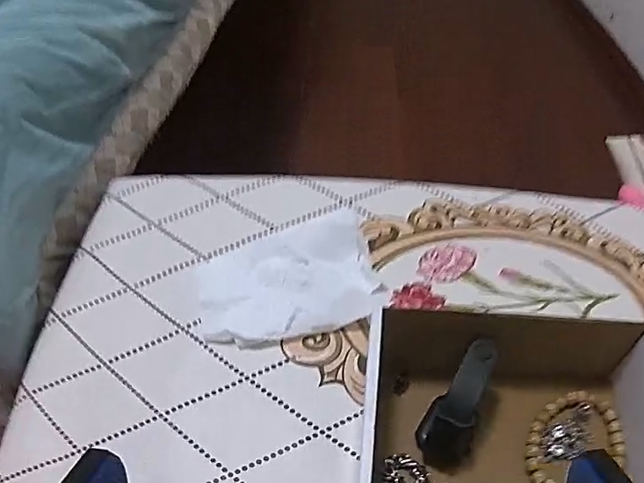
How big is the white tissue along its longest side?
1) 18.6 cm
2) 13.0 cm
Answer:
2
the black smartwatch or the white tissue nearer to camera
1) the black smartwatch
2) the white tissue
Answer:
1
